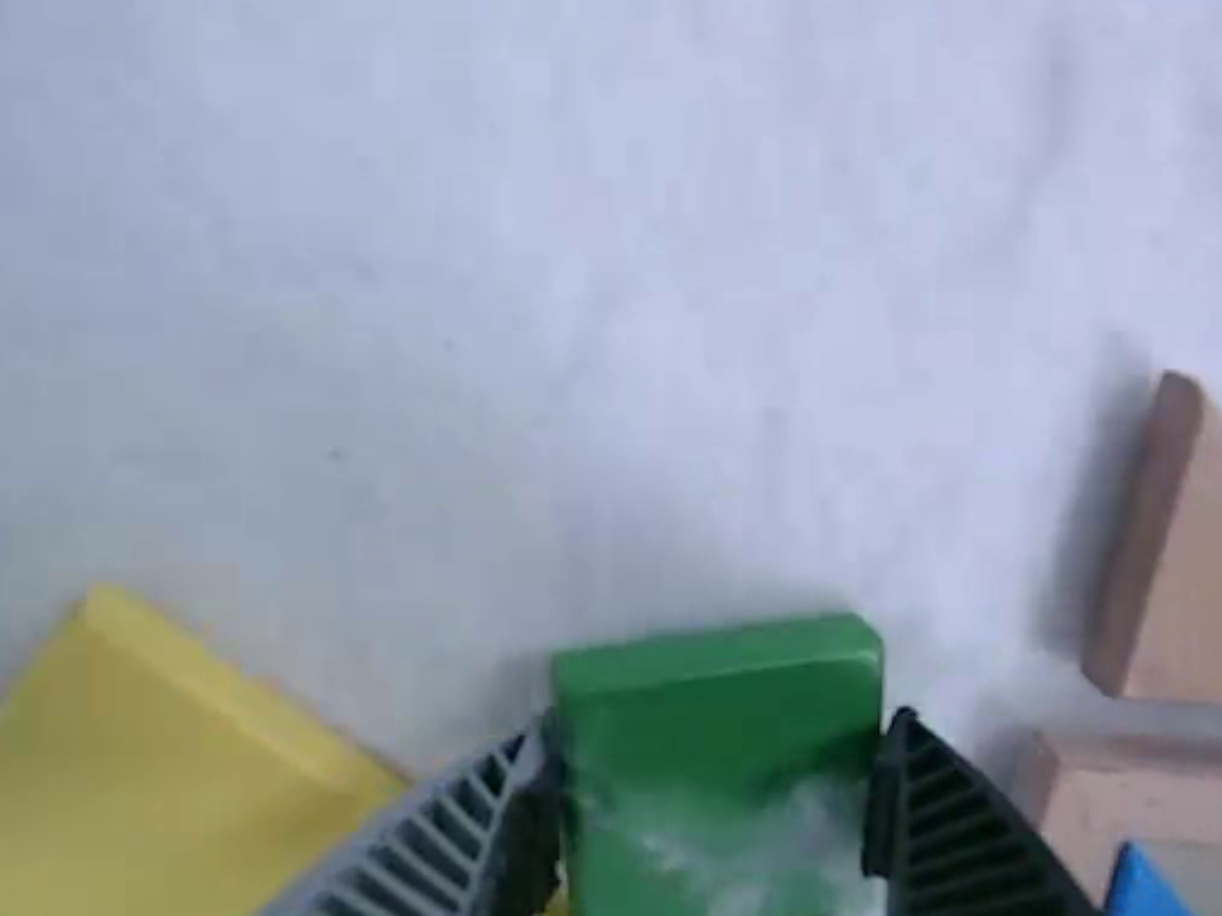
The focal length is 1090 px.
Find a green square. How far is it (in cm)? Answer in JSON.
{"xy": [714, 755], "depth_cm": 11.4}
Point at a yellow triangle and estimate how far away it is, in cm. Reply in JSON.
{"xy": [100, 818], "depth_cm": 12.1}
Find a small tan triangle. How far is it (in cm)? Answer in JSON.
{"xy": [1215, 577], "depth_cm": 11.2}
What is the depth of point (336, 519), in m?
0.118
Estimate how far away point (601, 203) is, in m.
0.107
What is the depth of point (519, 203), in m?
0.107
